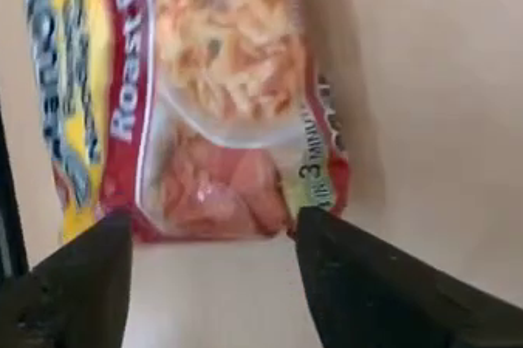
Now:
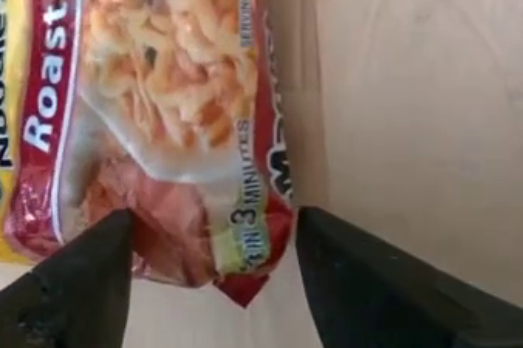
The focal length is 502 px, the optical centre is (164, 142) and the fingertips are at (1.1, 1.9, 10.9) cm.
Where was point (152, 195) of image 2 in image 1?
[224, 164]
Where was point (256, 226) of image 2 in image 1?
[321, 179]
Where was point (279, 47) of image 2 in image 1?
[317, 31]
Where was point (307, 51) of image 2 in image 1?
[344, 31]
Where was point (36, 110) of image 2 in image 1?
[118, 107]
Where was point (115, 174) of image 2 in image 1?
[187, 153]
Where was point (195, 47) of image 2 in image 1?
[254, 32]
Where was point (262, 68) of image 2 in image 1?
[308, 46]
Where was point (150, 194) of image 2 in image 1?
[222, 163]
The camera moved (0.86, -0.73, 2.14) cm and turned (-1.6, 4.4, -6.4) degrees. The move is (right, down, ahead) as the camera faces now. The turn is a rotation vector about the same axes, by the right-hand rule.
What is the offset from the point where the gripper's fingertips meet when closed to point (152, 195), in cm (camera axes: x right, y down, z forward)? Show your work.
Same point in image 1: (224, 164)
Lens distortion: small
Without the rotation = (224, 164) rotated by (1.6, -4.4, 6.4) degrees = (183, 154)
Disparity in y = 154 - 195 = -41 px
Pixels from centre = 154 - 142 = 12 px
Depth = (focal length × move down - pixels from centre × move ahead) / disparity = (502 × (-0.73) - 12 × 2.14) / (-41) = (-366.46 - 25.68) / (-41) = -392.14 / (-41) = 9.6 cm
Right of the camera = (x - centre x) × depth / focal length = (152 - 164) × 9.6 / 502 = -0.2 cm
Down from the camera = (y - centre y) × depth / focal length = (195 - 142) × 9.6 / 502 = 1.0 cm
From the fingertips = (right, down, depth) - fingertips = (-0.2, 1.0, 9.6) - (1.1, 1.9, 10.9) = (-1.3, -0.9, -1.3) cm
Between the fingers? maybe
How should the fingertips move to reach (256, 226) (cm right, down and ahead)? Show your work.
Same point in image 1: (321, 179)
Lens distortion: small
Without the rotation = (321, 179) rotated by (1.6, -4.4, 6.4) degrees = (275, 179)
Disparity in y = 179 - 226 = -47 px
Pixels from centre = 179 - 142 = 37 px
Depth = (focal length × move down - pixels from centre × move ahead) / disparity = (502 × (-0.73) - 37 × 2.14) / (-47) = (-366.46 - 79.18) / (-47) = -445.64 / (-47) = 9.5 cm
Right of the camera = (x - centre x) × depth / focal length = (256 - 164) × 9.5 / 502 = 1.7 cm
Down from the camera = (y - centre y) × depth / focal length = (226 - 142) × 9.5 / 502 = 1.6 cm
From the fingertips = (right, down, depth) - fingertips = (1.7, 1.6, 9.5) - (1.1, 1.9, 10.9) = (0.6, -0.3, -1.4) cm
Between the fingers? yes
